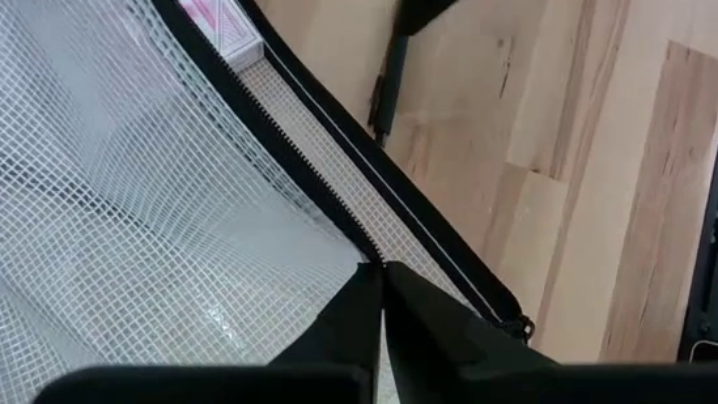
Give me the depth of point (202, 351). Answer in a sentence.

From where the picture was taken, point (202, 351) is about 211 millimetres away.

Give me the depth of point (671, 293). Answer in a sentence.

From where the picture was taken, point (671, 293) is about 265 millimetres away.

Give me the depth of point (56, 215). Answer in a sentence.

From where the picture was taken, point (56, 215) is about 206 millimetres away.

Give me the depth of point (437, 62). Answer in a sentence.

From where the picture was taken, point (437, 62) is about 256 millimetres away.

